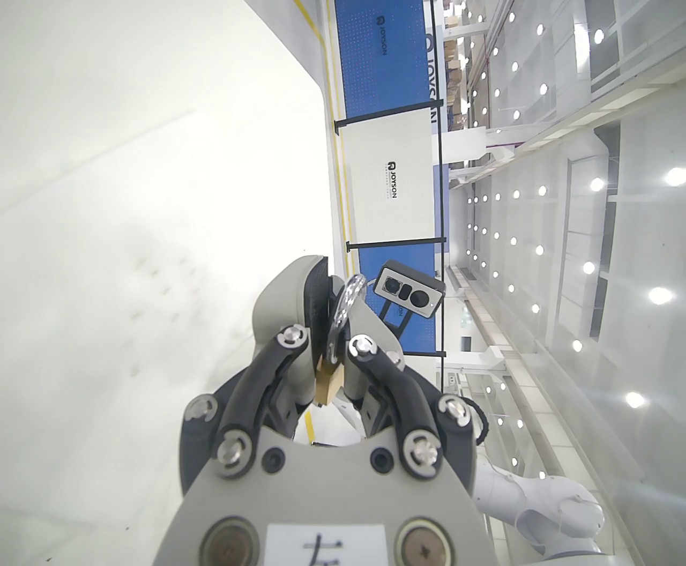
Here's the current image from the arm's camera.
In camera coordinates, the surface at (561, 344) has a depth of 6543 mm.
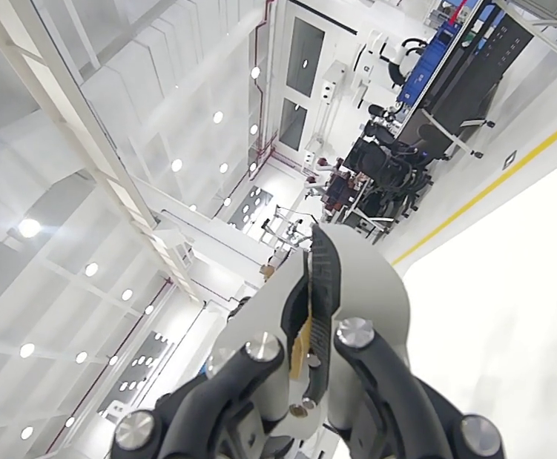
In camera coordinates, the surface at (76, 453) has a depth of 4963 mm.
